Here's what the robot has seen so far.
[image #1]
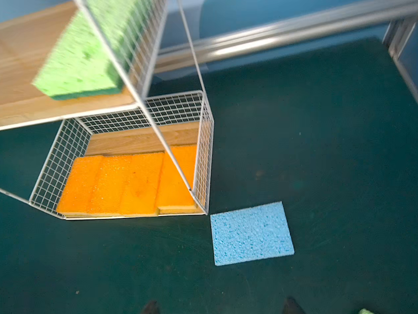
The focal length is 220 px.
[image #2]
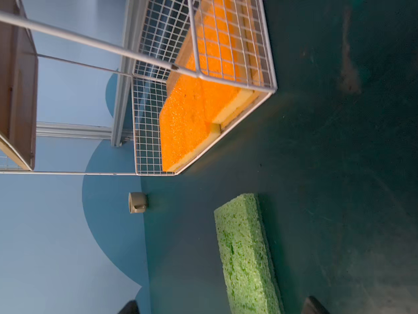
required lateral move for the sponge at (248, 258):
right
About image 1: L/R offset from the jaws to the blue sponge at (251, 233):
right 0.059 meters
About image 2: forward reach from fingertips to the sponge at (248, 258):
0.106 meters
